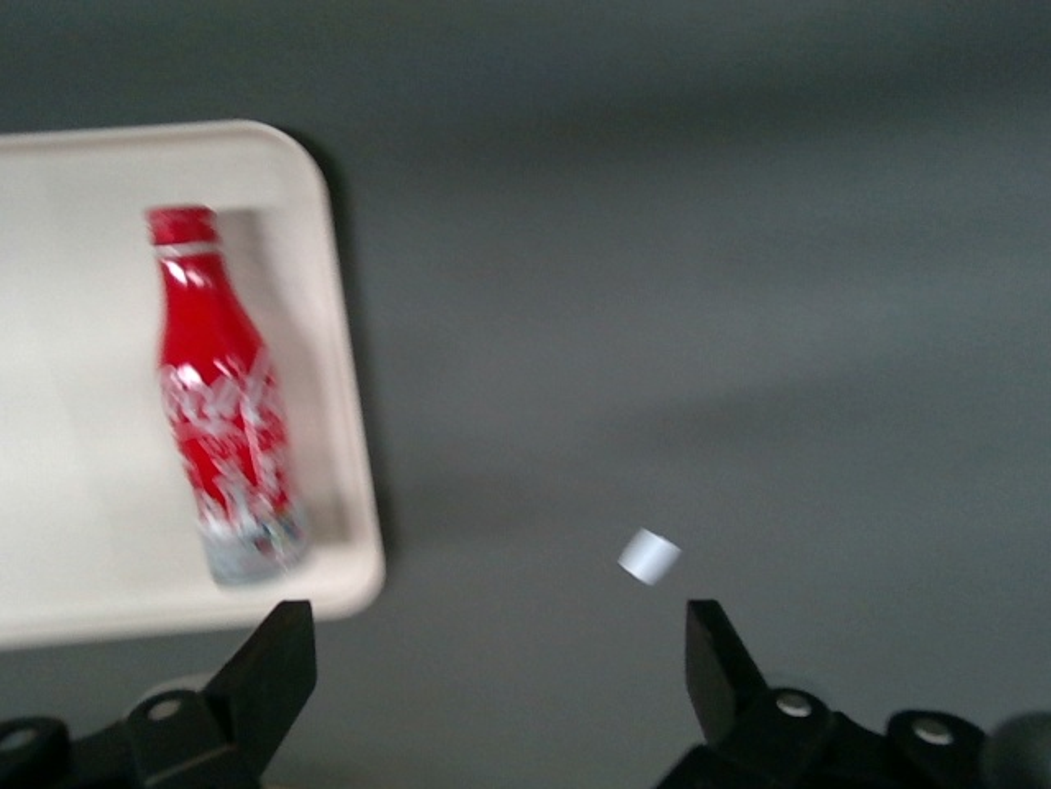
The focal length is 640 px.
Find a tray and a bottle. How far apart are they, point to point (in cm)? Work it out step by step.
Tray: at (104, 559), depth ~ 35.9 cm
Bottle: at (220, 395), depth ~ 29.4 cm
Gap across the image ~ 13.8 cm
Depth gap = 35.9 - 29.4 = 6.5 cm
Total distance = sqrt(gap across the image**2 + depth gap**2) = sqrt(13.8**2 + 6.5**2) = 15.3 cm
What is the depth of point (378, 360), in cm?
34.1
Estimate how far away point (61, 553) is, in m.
0.36
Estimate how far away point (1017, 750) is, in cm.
17.6
